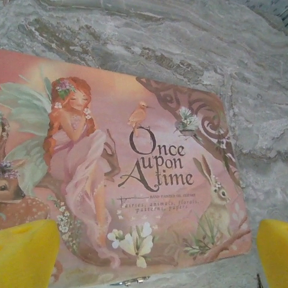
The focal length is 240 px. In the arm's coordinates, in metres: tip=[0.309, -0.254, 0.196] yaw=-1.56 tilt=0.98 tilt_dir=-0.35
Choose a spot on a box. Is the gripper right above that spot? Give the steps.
Box: pixel (110, 120)
Where the gripper would land: (98, 243)
Error right in the image ≈ -0.001 m
Error up in the image ≈ 0.100 m
Image right, in the arm's axes = (cos(yaw), sin(yaw)) = (cos(-1.56), sin(-1.56)) = (0.011, -1.000)
Image up, in the arm's axes = (-sin(yaw), cos(yaw)) = (1.000, 0.011)
Move = error right * image right + error up * image up = -0.001 * (0.011, -1.000) + 0.100 * (1.000, 0.011) = (0.100, 0.002) m
Target = tip + move = (0.309, -0.254) + (0.100, 0.002) = (0.409, -0.252) m
Distance to move = sqrt(0.100^2 + 0.002^2) = 0.100 m
Lined up (within 0.02 m)? 0.100 >= 0.02, so no
